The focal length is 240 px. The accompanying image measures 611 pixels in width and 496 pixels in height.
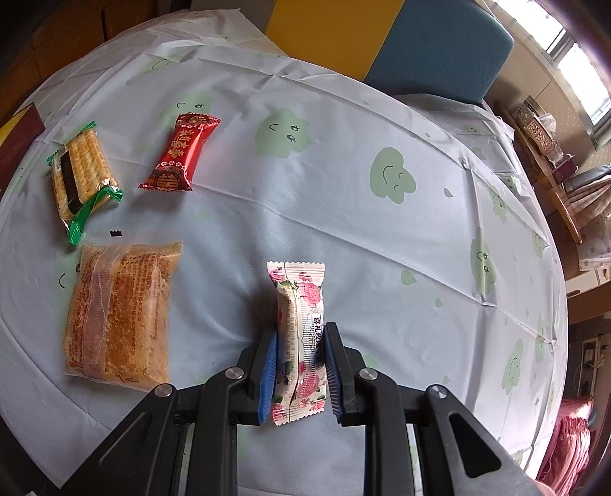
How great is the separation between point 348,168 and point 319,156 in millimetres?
25

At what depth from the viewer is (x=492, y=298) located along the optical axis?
6.58 inches

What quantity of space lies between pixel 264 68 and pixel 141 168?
184mm

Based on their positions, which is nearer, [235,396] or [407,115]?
[235,396]

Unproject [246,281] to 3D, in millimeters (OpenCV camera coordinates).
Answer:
(-29, 8, 127)

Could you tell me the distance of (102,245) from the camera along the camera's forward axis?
4.09 inches

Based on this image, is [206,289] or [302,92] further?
[302,92]

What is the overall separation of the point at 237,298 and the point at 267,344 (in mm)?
37

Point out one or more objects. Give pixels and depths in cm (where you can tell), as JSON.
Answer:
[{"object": "red wedding candy", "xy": [180, 152], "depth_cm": 12.7}, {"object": "rose-printed snack bar", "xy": [301, 331], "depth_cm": 10.6}, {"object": "green-ended cracker pack", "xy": [81, 175]}]

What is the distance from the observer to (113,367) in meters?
0.075

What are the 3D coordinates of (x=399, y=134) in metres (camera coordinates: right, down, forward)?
(0.106, -0.141, 0.205)

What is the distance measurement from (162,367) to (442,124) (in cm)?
71.4

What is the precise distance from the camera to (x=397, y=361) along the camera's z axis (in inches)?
5.19

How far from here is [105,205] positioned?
0.384 ft

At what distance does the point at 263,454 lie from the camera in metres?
0.096

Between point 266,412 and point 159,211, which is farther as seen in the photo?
point 159,211

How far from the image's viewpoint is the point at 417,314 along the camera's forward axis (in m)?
0.145

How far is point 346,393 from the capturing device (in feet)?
0.227
